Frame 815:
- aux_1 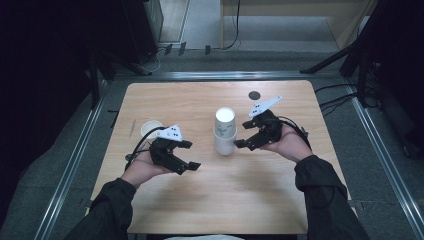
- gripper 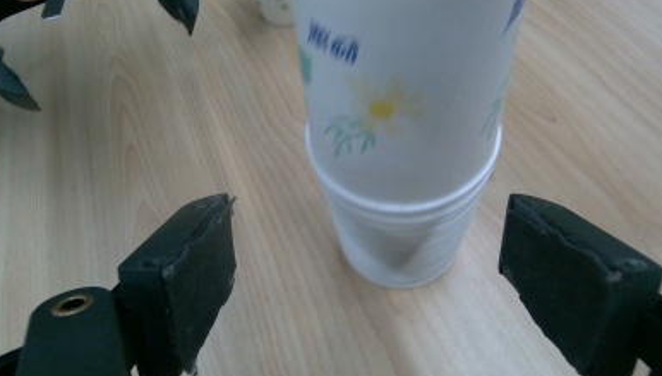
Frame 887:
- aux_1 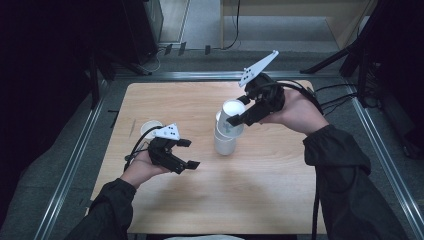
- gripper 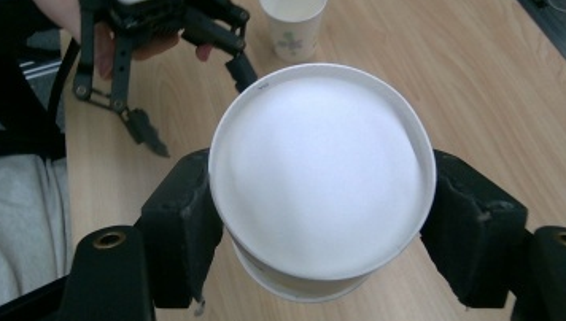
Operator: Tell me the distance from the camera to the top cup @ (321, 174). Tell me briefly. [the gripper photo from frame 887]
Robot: Around 8.5 cm.
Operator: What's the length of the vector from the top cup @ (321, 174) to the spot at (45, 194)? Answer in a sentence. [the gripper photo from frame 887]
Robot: They're about 41.3 cm apart.
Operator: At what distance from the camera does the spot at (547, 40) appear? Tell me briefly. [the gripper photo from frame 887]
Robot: Maybe 41.8 cm.
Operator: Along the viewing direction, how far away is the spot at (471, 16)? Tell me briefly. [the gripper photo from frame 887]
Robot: Somewhere near 44.0 cm.
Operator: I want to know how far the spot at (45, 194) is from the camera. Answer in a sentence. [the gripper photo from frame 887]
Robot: It's roughly 39.0 cm from the lens.
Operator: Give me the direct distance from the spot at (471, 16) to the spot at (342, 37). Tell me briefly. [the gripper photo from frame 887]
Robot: 17.2 cm
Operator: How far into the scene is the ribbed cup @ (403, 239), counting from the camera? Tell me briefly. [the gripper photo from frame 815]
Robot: Around 15.0 cm.
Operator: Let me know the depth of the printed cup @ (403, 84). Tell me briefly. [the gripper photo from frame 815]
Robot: About 9.4 cm from the camera.
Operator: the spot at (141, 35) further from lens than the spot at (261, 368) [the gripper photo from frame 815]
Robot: Yes
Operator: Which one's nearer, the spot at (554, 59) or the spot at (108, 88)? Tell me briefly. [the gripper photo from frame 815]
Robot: The spot at (554, 59), it seems.
